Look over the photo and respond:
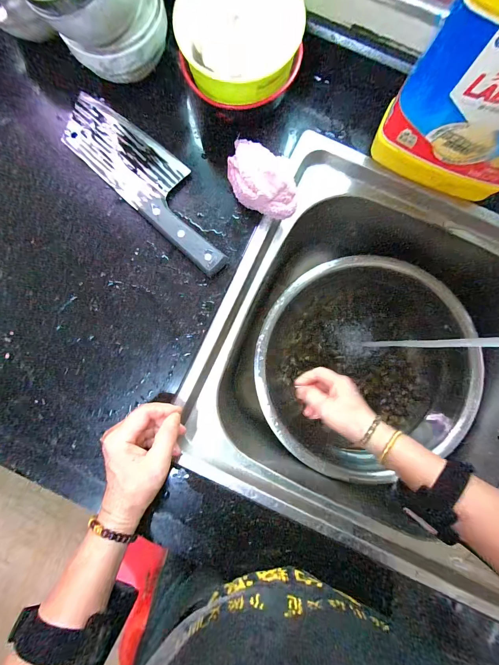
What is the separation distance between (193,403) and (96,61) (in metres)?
0.398

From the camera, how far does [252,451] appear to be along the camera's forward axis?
411mm

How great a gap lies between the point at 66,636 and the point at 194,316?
0.969ft

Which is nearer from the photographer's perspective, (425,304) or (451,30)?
(451,30)

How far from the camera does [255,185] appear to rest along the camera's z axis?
0.300 m

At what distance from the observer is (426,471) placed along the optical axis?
11.09 inches

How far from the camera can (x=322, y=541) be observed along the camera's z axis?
1.089ft

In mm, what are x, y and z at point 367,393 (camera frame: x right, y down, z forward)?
(208, 107, 495)

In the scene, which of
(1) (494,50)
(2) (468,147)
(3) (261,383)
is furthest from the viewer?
(3) (261,383)

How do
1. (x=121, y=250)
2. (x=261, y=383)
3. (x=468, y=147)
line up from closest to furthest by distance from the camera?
(x=468, y=147), (x=121, y=250), (x=261, y=383)

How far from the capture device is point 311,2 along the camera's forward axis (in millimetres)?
292

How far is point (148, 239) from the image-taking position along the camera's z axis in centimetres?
34.5

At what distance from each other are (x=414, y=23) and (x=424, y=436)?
0.532 meters

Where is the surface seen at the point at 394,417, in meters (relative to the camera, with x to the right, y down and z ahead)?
(0.254, 0.148, 0.492)

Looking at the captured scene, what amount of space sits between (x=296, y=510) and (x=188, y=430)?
15.7 cm

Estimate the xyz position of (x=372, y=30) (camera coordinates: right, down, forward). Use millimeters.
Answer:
(130, -319, 298)

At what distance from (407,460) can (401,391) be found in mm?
232

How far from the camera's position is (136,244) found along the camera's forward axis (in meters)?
0.346

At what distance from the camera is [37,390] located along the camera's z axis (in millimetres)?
340

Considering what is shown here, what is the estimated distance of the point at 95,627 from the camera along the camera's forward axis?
23.5 cm

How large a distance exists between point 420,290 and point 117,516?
50.6 centimetres

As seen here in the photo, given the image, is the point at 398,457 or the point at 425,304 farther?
the point at 425,304

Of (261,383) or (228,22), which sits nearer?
(228,22)
